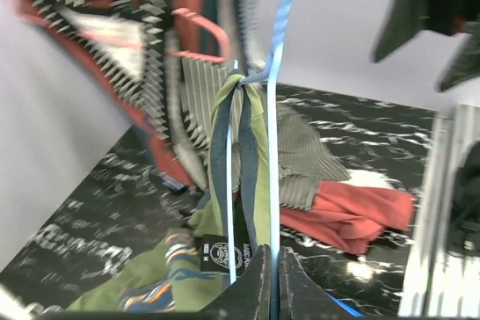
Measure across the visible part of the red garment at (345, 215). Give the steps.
Real span ≈ 12.0 cm
Edges: (341, 249), (350, 184)
Span in pixels = √((350 - 341)² + (249 - 184)²) = 66 px
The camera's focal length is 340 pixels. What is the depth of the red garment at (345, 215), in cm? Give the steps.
Depth = focal length × real span / span in pixels = 340 × 12.0 / 66 = 61.8 cm
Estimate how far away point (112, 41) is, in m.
0.442
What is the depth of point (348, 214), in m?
0.602
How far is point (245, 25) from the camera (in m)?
0.530
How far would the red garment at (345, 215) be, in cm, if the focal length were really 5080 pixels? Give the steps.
Depth = focal length × real span / span in pixels = 5080 × 12.0 / 66 = 923.6 cm
